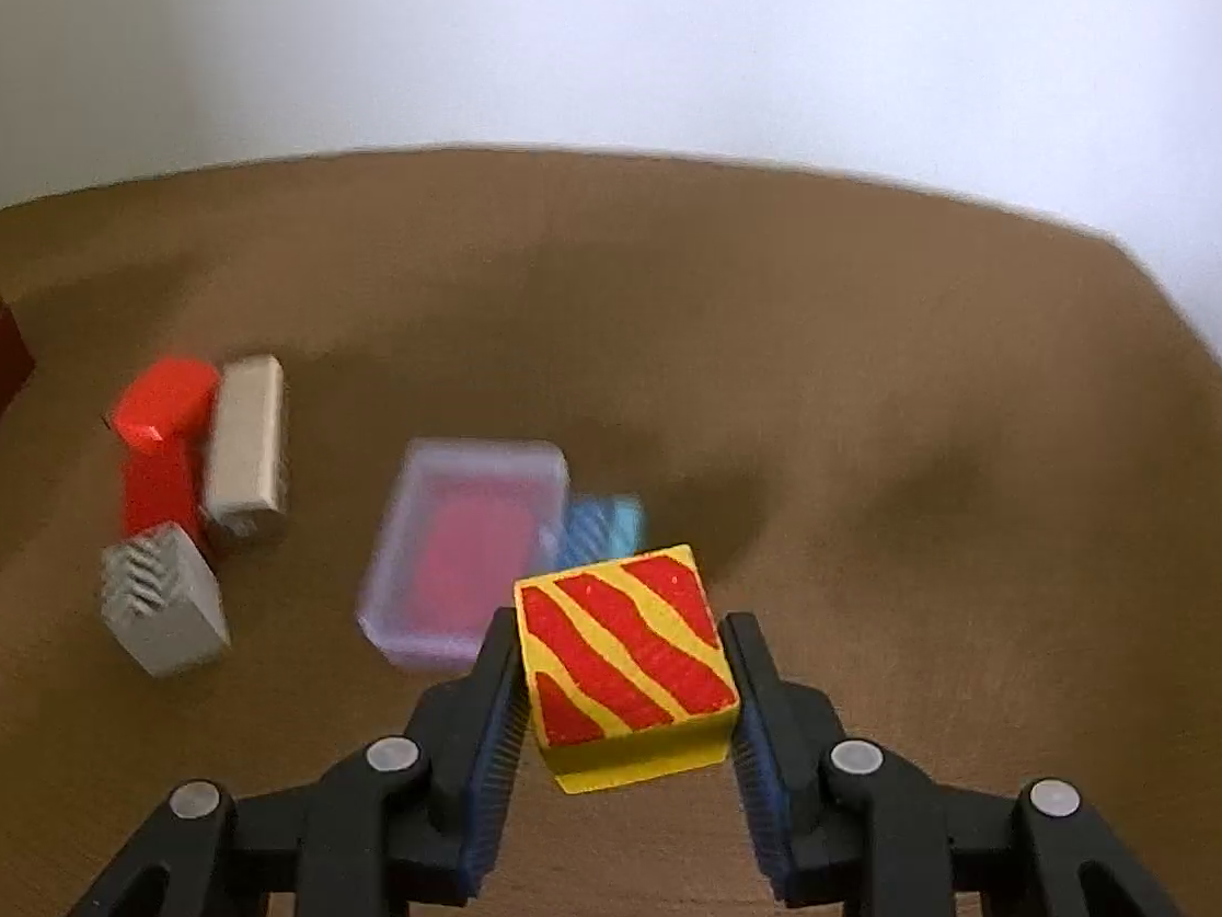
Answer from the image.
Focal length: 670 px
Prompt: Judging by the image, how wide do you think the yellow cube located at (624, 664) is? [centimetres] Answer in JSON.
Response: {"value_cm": 3}

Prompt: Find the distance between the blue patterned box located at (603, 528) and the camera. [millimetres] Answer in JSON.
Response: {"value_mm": 184}

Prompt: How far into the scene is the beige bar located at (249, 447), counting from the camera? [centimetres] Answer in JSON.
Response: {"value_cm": 21}

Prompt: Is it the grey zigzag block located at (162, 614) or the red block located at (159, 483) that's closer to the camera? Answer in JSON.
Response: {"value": "grey zigzag block"}

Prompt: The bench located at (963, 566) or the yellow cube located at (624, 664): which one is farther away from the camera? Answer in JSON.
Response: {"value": "bench"}

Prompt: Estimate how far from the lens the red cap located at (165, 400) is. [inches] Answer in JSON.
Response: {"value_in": 9}

